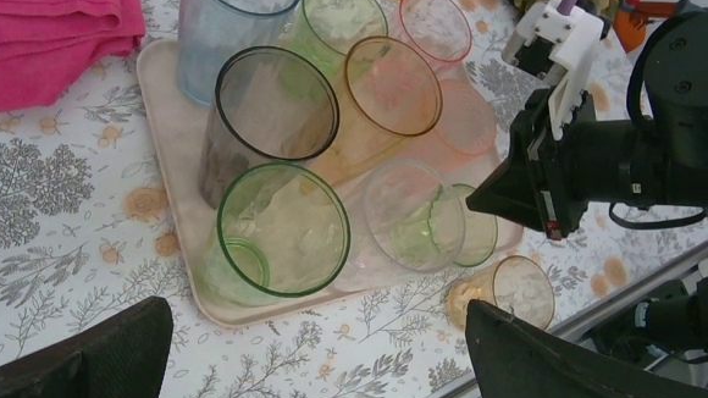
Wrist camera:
Input: Can you tell me the distance from the gripper's fingers to the tray at (x=175, y=137)? [inches] Return JSON.
Output: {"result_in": 12.6}
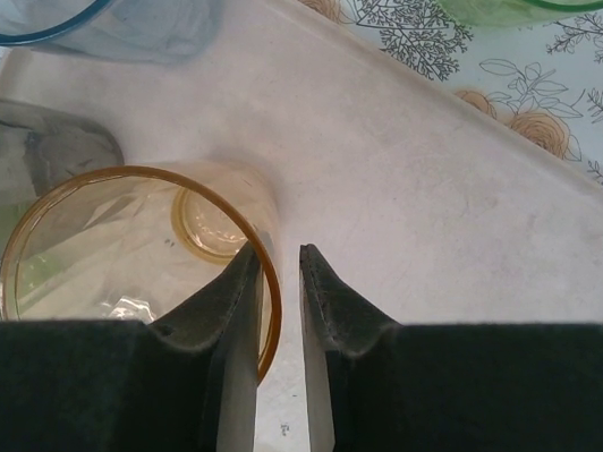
Input: Can you tell me the distance from the gripper's fingers to the orange tumbler at (x=138, y=254)? [inches] Return JSON.
Output: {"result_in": 2.9}
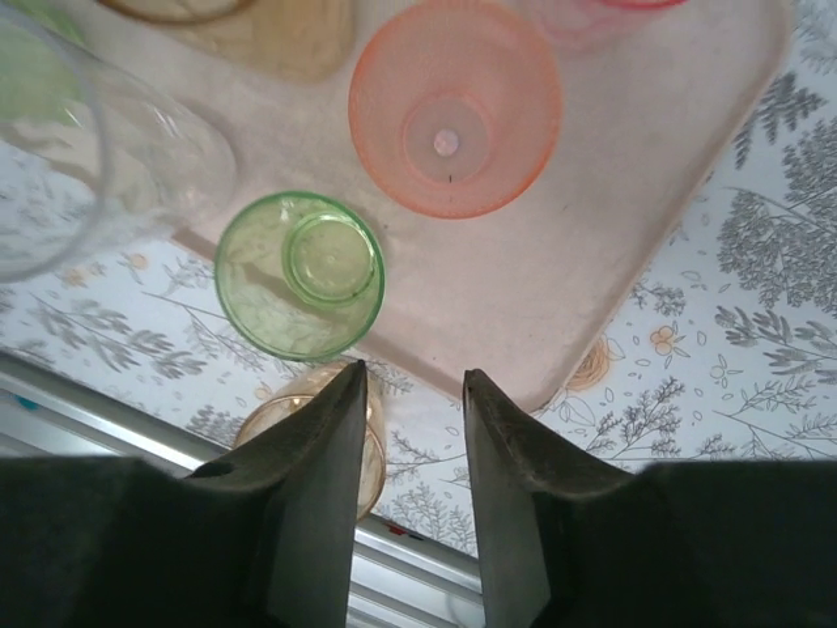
Input: Can you tell me the distance from the gripper's fingers to the tray at (x=561, y=262)? [inches] Return JSON.
Output: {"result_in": 6.8}
